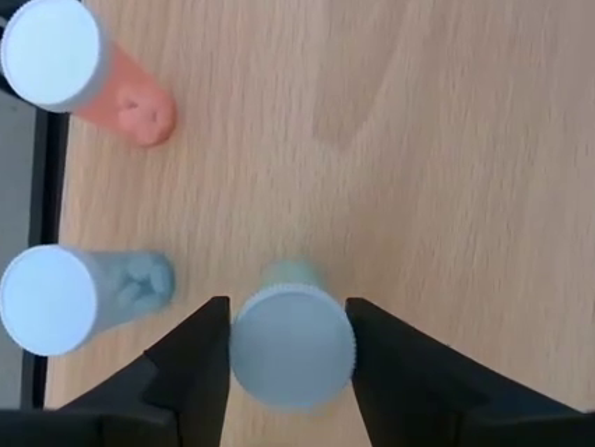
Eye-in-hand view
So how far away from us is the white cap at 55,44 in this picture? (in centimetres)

~10.7 centimetres

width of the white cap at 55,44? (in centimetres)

~2.6 centimetres

